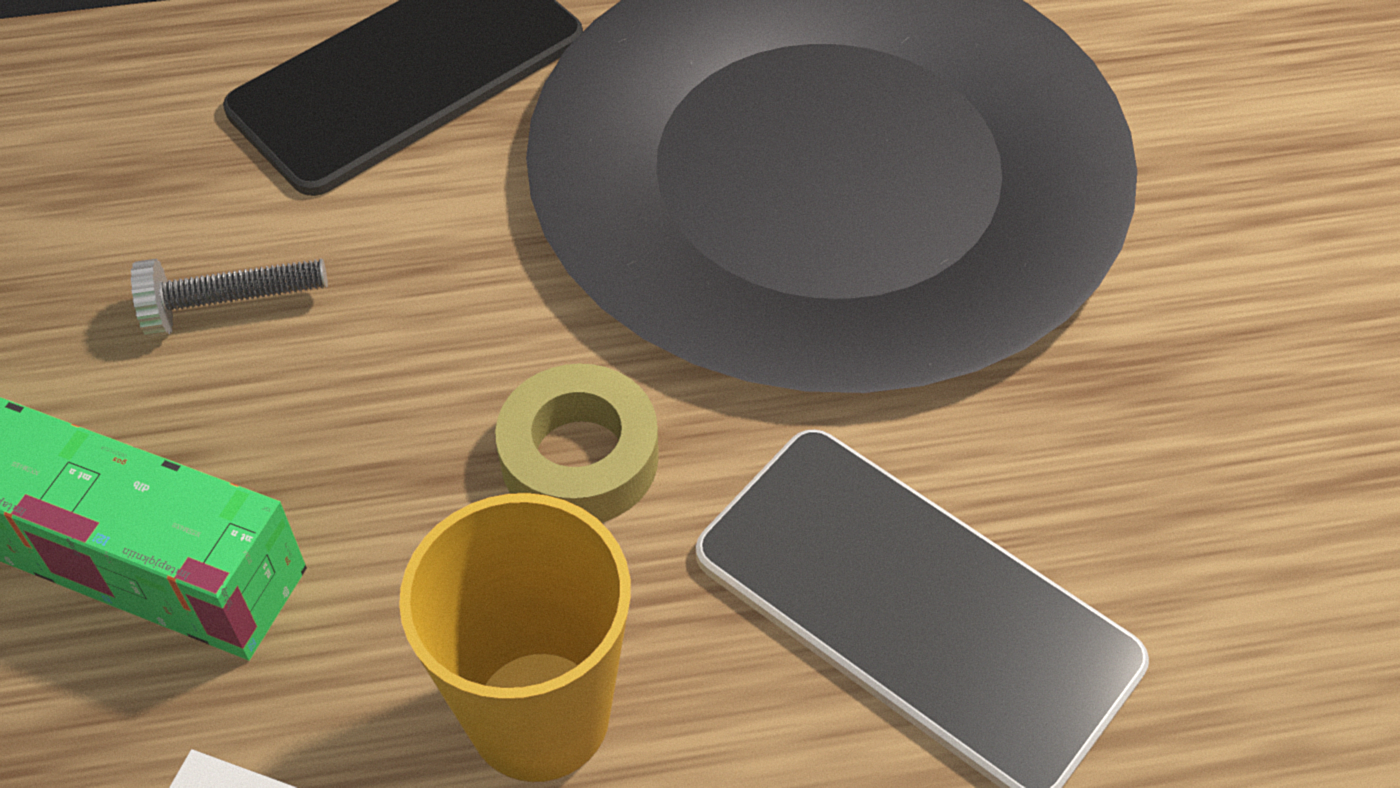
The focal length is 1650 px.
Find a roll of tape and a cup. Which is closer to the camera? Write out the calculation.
Roll of tape: at (580, 403), depth ~ 59.6 cm
Cup: at (521, 628), depth ~ 53.5 cm
Depths: 53.5 < 59.6
Closer to the camera: cup
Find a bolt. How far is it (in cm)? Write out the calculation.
Pixel: (212, 289)
Opposite edges: (134, 300), (325, 273)
Size in pixels = sqrt((325 - 134)**2 + (300 - 273)**2) = 193 px
Actual size ~ 7.0 cm
Depth = focal length * actual size / size in pixels = 1650 * 7.0 / 193 = 59.8 cm
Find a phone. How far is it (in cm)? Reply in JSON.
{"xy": [392, 83], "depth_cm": 69.5}
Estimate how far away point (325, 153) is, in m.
0.672
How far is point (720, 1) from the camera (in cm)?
71.9
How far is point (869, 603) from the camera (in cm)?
55.3
